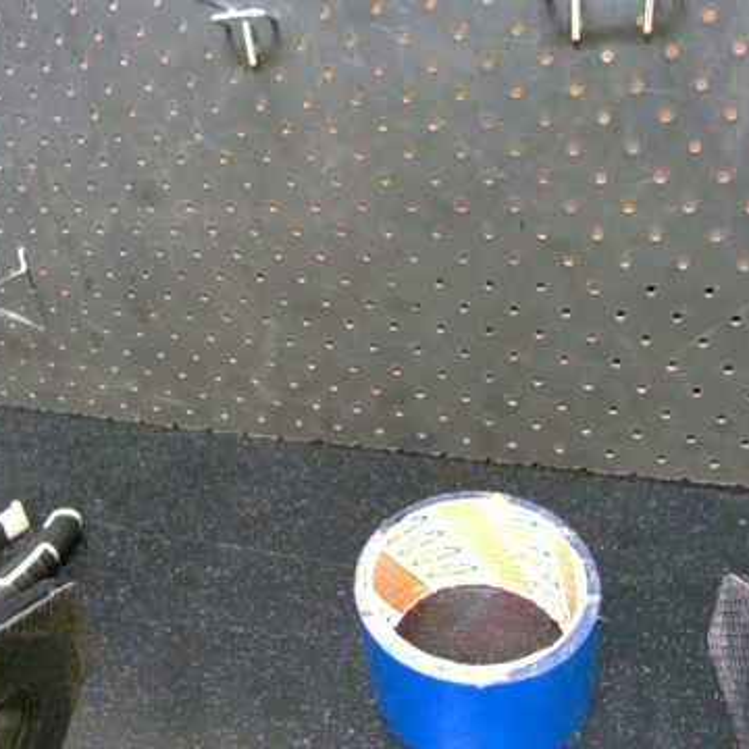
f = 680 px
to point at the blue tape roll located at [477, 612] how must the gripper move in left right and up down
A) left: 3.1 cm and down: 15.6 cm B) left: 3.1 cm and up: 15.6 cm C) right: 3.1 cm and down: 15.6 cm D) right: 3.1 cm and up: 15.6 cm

C)

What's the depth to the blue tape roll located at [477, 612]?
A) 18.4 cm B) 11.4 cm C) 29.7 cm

C)

